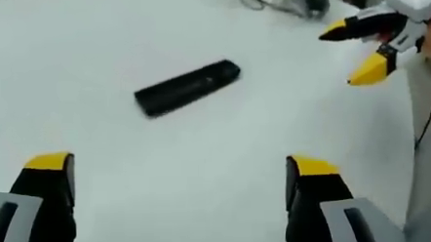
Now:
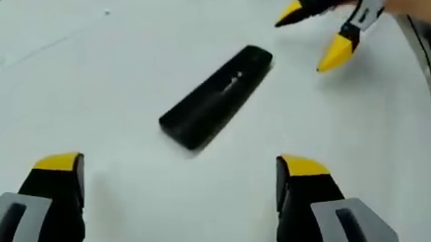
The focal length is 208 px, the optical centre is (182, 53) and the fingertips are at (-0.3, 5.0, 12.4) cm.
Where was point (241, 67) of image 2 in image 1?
[212, 76]
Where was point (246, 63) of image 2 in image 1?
[216, 72]
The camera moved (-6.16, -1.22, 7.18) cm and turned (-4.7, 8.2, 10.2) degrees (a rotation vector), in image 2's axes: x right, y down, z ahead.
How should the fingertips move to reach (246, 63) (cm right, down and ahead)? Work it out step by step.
Match in image 1: (216, 72)
Lens distortion: small
Without the rotation = (216, 72) rotated by (4.7, -8.2, -10.2) degrees = (187, 51)
Disparity in x = 187 - 246 = -59 px
Pixels from centre = 187 - 182 = 5 px
Depth = (focal length × move right - pixels from centre × move ahead) / disparity = (208 × (-6.16) - 5 × 7.18) / (-59) = (-1281.28 - 35.9) / (-59) = -1317.18 / (-59) = 22.3 cm
Right of the camera ≈ 7.1 cm
Down from the camera ≈ 1.1 cm
From the fingertips = (right, down, depth) - fingertips = (7.1, 1.1, 22.3) - (-0.3, 5.0, 12.4) = (7.4, -3.9, 9.9) cm
Between the fingers? no
